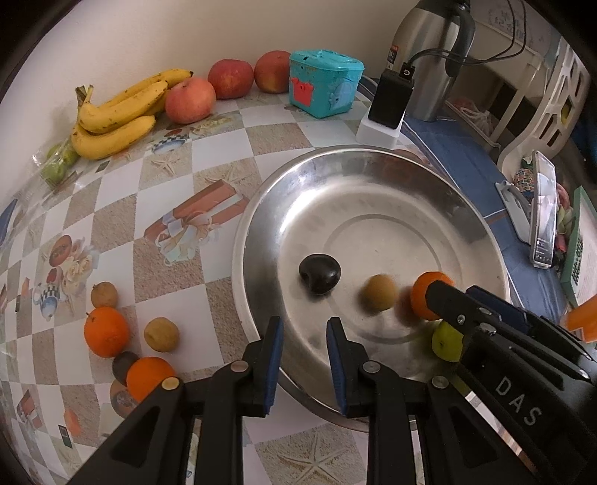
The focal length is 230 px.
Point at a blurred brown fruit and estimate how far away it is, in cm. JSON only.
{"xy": [380, 297], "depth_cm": 15.4}
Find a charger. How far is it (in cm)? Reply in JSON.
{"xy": [390, 101], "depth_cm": 19.1}
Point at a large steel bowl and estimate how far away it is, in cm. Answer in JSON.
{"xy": [284, 194], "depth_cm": 17.4}
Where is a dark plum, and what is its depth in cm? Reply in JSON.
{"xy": [320, 273], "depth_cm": 15.1}
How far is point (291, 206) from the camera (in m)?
0.18
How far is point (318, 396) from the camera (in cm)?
11.2
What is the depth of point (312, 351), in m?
0.15
